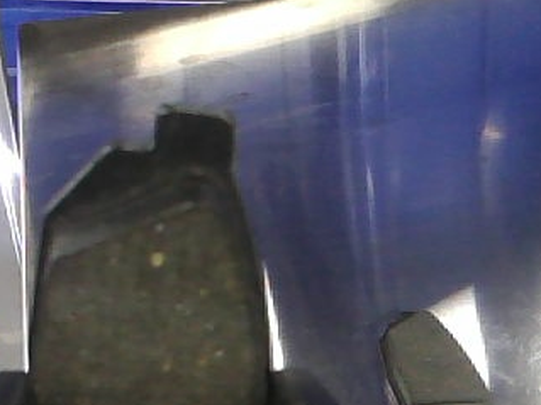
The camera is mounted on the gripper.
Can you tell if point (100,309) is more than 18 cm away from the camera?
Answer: No
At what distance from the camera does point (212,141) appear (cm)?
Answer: 11.2 cm
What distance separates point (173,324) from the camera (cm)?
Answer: 10.7 cm
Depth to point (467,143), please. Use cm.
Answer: 50.6 cm
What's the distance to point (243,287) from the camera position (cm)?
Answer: 10.8 cm
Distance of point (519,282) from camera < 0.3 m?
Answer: No
